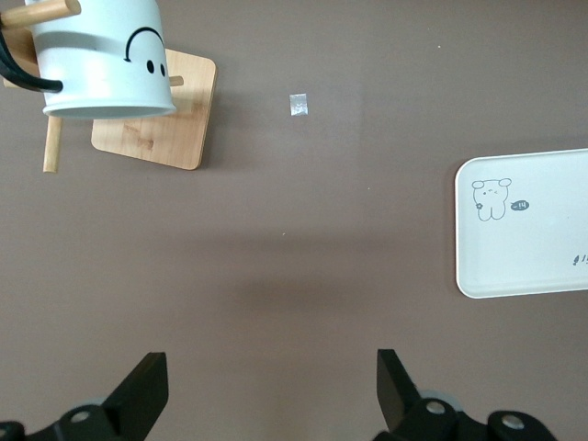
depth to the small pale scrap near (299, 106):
518 mm
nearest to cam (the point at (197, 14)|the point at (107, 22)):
The point at (107, 22)
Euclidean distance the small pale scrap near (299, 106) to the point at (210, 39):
155 mm
